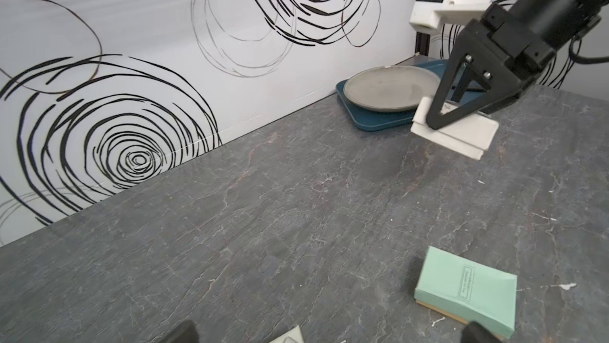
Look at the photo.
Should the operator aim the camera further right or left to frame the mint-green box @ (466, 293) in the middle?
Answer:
Right
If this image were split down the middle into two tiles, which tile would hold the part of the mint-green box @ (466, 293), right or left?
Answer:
Right
